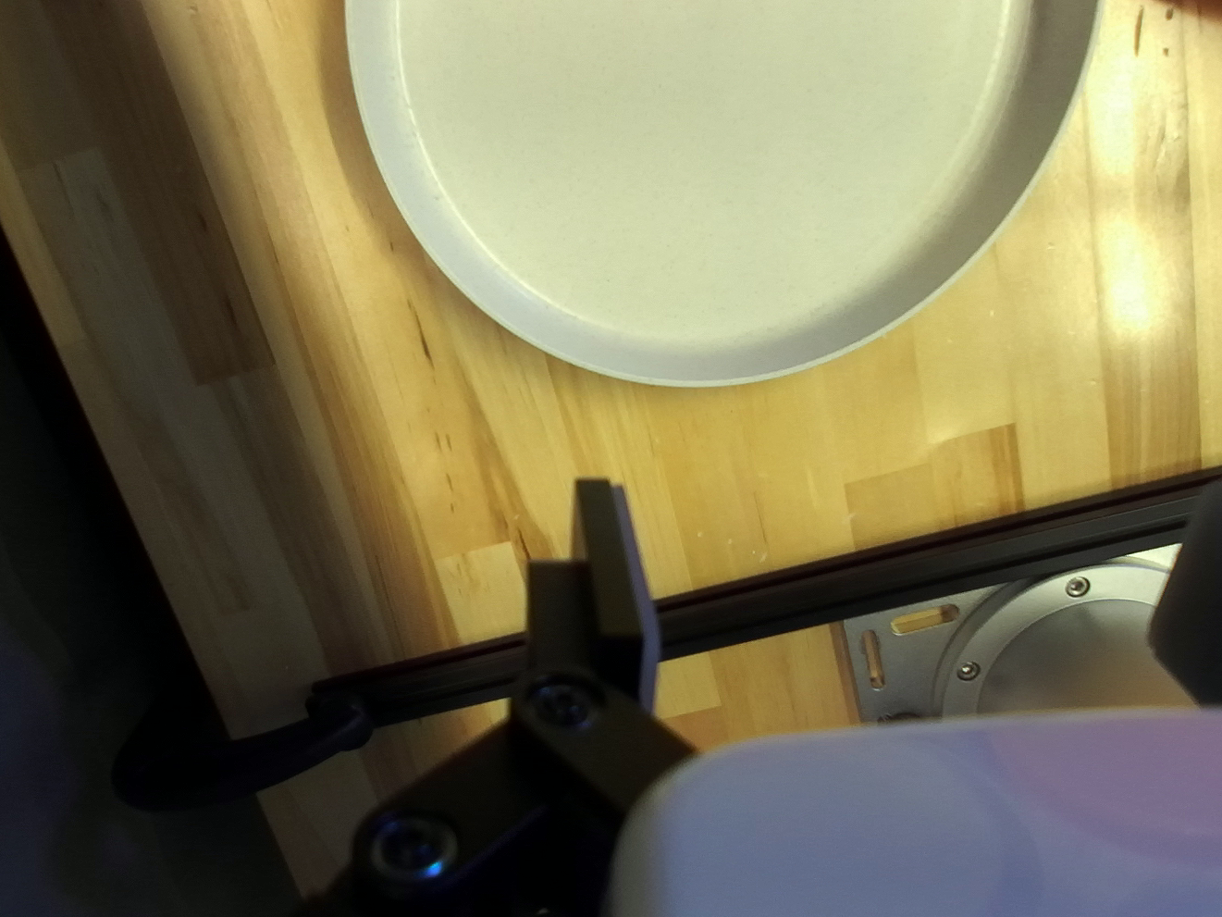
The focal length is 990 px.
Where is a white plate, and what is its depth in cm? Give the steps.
Location: (701, 168)
Endpoints: (391, 192), (1026, 192)
Size in the image = 1026 - 391 = 635 px
Real size ≈ 22.5 cm
Depth = focal length * real size / size in the image = 990 * 22.5 / 635 = 35.1 cm
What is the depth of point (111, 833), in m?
0.460
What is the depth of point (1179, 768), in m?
0.075
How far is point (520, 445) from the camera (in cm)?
40.4
